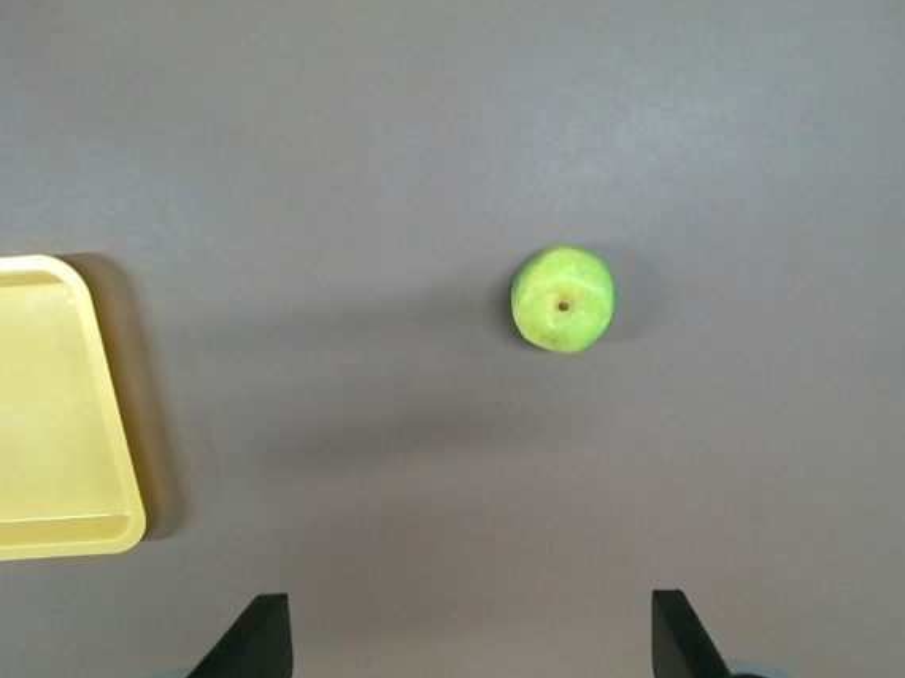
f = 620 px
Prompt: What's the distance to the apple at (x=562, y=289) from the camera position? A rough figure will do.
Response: 17 inches

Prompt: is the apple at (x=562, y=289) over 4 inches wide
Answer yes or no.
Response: No

